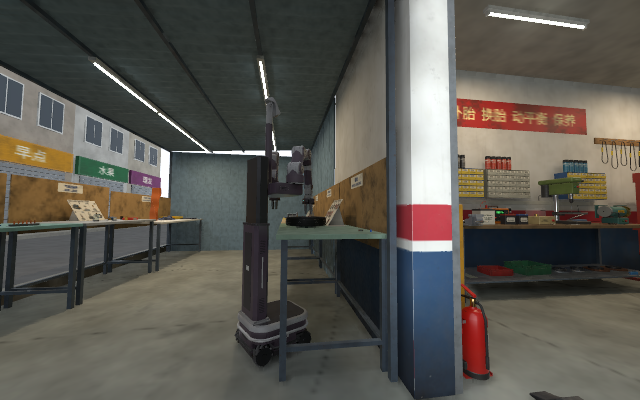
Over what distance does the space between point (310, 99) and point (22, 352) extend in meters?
3.667

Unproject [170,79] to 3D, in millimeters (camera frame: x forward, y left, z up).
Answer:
(2811, 1777, 1432)

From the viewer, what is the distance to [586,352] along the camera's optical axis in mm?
1684

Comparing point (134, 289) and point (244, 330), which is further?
point (134, 289)

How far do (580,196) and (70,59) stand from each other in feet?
21.614

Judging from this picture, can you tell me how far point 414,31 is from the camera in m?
1.351

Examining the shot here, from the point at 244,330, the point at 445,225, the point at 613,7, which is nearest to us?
the point at 445,225

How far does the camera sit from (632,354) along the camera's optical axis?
1.664 meters

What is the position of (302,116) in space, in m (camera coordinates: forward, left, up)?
(4.111, 0.304, 1.452)

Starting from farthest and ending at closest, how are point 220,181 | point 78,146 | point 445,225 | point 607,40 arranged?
point 78,146
point 220,181
point 607,40
point 445,225

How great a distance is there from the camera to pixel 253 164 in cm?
168.0

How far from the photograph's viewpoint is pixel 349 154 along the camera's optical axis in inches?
102.21

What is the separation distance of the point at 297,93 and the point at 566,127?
4.216 m

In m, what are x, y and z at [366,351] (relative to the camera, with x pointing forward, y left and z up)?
(1.678, -0.330, -1.075)

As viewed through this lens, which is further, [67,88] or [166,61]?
[67,88]

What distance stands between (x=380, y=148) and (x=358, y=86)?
0.920 meters

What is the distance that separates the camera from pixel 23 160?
911.5 cm

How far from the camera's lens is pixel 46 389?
1301 mm

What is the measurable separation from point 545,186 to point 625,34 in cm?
189.7

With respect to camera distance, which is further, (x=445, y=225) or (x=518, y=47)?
(x=518, y=47)

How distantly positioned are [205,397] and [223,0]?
8.648 feet

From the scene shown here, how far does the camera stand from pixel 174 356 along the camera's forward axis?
5.264ft

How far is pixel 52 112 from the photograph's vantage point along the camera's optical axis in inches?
405.80
